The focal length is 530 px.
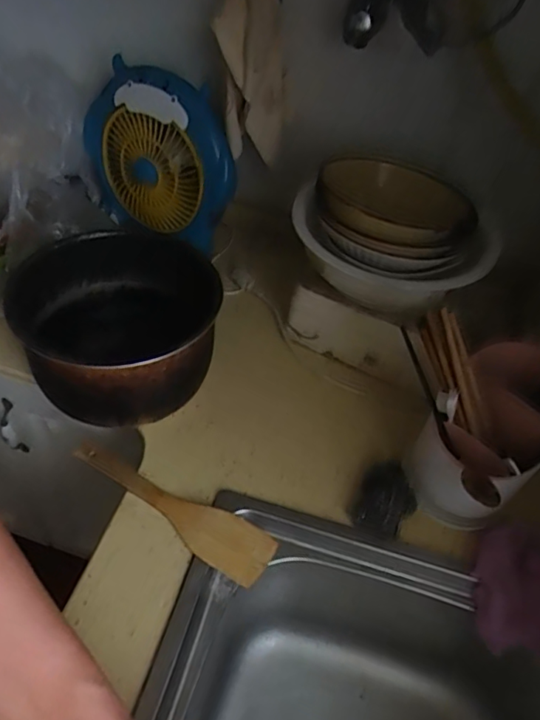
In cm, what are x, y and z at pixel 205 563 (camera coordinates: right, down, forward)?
(-6.2, 19.8, 51.6)

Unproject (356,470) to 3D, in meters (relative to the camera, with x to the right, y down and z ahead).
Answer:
(0.099, 0.126, 0.608)

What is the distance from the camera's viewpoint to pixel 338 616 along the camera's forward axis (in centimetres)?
62.0

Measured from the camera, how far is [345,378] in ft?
2.359

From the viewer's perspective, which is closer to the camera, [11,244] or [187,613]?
[187,613]

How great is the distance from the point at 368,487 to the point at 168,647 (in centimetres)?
25.3

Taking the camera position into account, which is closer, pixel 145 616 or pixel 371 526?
pixel 145 616

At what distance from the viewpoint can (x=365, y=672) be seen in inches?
24.57

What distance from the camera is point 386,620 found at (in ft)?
1.989

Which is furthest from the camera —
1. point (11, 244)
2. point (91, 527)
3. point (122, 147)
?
point (91, 527)

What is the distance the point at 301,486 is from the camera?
0.598m

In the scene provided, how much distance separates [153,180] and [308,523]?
52.3 centimetres

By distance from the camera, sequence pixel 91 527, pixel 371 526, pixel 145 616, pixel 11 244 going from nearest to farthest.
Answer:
pixel 145 616, pixel 371 526, pixel 11 244, pixel 91 527

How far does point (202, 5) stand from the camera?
67.7 centimetres

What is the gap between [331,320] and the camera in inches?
27.03

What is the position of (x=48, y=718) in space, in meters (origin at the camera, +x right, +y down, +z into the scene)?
(-0.132, 0.214, 0.318)

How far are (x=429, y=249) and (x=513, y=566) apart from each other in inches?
13.28

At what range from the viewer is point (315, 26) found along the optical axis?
68.1 centimetres

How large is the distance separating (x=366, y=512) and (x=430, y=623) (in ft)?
0.494

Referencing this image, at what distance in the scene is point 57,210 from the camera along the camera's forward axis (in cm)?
63.4

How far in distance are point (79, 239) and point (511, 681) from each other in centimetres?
68.6

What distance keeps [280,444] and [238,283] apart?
0.281 metres

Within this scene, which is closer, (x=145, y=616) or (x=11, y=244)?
(x=145, y=616)
